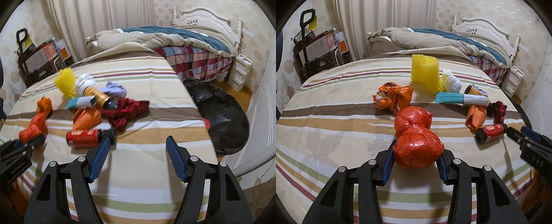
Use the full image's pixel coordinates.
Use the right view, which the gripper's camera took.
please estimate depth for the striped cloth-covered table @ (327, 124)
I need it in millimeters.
143mm

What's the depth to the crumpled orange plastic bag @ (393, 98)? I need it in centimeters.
15.2cm

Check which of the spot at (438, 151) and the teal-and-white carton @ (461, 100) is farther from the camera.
the teal-and-white carton @ (461, 100)

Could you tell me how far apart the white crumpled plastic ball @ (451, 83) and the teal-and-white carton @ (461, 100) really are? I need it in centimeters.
4.0cm

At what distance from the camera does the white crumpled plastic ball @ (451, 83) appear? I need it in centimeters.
18.3cm

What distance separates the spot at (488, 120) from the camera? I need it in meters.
0.165m

